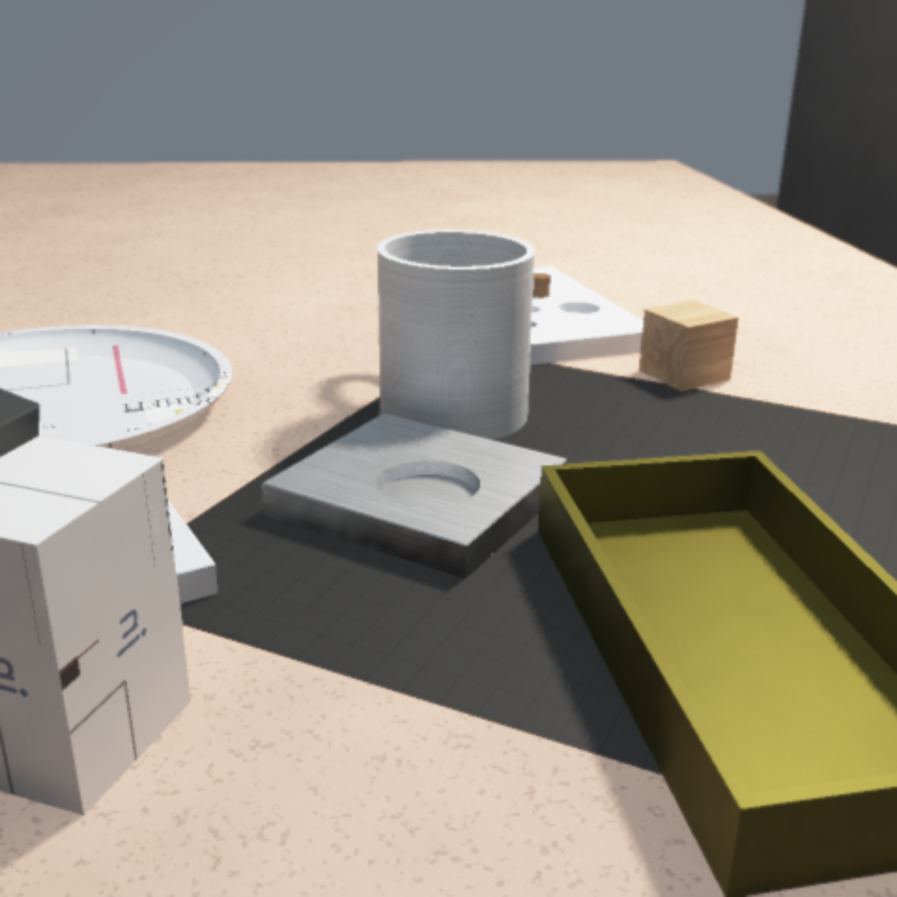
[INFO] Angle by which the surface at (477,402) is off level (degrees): 90
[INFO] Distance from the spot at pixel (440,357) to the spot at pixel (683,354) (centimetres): 13.4
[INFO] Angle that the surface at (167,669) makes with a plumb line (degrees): 0
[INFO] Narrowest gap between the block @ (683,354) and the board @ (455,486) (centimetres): 12.5
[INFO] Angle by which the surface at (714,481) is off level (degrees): 90
